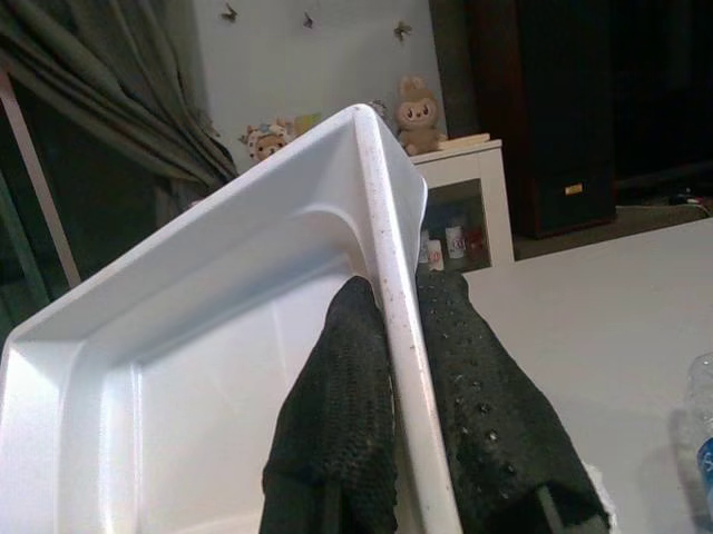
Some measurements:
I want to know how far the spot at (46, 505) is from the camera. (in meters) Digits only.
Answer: 0.16
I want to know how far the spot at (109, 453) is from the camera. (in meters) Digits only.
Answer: 0.17
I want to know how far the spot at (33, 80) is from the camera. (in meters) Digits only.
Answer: 1.11
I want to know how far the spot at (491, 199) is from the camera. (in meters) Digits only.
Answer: 1.07
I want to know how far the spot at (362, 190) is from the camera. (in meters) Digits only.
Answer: 0.09
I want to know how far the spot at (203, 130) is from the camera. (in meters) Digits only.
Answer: 1.21
